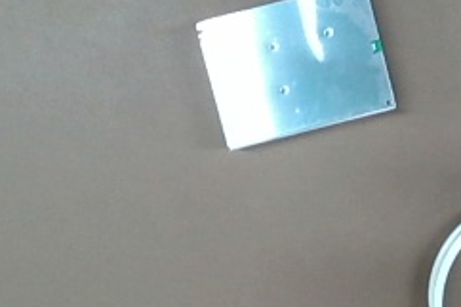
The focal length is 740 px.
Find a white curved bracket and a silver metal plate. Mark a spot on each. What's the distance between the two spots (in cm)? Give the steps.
White curved bracket: at (456, 239), depth ≈ 58.1 cm
Silver metal plate: at (296, 65), depth ≈ 55.2 cm
Offset across the image ≈ 18.2 cm
Depth offset = 58.1 - 55.2 = 2.9 cm
Straight-line distance = √(offset across the image² + depth offset²) = √(18.2² + 2.9²) = 18.4 cm
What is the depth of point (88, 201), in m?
0.597
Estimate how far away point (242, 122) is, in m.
0.556
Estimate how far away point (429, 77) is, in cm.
59.3
